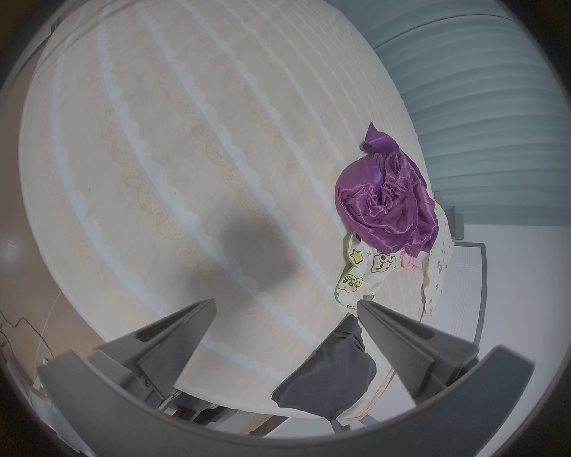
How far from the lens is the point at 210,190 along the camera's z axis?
0.448 ft

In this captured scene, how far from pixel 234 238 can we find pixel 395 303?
0.55 m

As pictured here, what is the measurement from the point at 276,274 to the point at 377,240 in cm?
15.6

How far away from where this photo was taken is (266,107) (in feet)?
0.54

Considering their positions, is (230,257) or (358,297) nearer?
(230,257)

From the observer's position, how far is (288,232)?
0.18 m

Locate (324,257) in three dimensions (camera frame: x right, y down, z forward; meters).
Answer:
(0.058, 0.042, 0.219)

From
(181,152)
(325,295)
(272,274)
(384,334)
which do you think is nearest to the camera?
(384,334)

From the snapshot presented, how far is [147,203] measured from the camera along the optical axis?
0.11 meters

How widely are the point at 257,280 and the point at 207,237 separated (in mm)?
70

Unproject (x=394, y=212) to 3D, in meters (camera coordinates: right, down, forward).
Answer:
(0.175, -0.025, 0.214)

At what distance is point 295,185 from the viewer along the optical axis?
0.622 ft

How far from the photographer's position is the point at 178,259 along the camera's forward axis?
12.2 centimetres

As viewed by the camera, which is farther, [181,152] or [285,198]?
[285,198]

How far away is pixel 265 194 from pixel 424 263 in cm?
89.6

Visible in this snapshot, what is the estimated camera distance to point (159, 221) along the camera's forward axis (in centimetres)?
11.3

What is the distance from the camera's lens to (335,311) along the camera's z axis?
0.788ft

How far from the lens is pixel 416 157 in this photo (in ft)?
1.96

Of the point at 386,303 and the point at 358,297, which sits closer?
the point at 358,297

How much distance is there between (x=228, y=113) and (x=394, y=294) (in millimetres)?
586

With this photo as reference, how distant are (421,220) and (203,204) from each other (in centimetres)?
35.1

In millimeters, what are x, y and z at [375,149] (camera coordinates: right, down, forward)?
(179, -157, 257)

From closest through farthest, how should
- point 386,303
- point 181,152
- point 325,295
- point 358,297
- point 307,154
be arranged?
point 181,152 → point 307,154 → point 325,295 → point 358,297 → point 386,303
